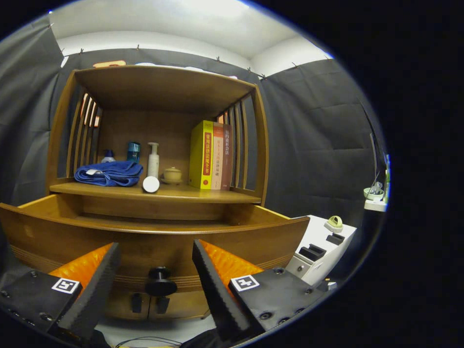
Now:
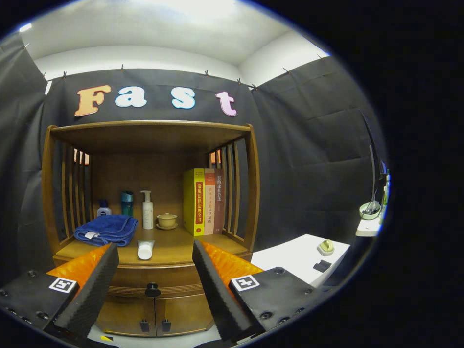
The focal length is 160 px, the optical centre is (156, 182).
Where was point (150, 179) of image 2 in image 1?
[158, 135]
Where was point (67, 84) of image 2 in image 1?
[83, 59]
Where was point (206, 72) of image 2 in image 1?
[217, 58]
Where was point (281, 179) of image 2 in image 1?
[285, 162]
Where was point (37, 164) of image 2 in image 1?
[45, 125]
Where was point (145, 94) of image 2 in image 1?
hidden
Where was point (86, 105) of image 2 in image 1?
hidden
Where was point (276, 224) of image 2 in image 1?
[278, 207]
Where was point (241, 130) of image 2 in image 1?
[248, 86]
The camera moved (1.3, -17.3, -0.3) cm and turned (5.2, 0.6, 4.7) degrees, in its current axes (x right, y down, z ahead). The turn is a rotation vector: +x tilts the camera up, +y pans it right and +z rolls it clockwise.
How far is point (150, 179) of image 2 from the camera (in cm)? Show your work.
Same point in image 1: (158, 135)
Lens distortion: too large to triangulate
Estimated depth ≈ 75.9 cm
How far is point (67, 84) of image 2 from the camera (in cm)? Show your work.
Same point in image 1: (83, 59)
Lens distortion: too large to triangulate
Estimated depth ≈ 112.9 cm
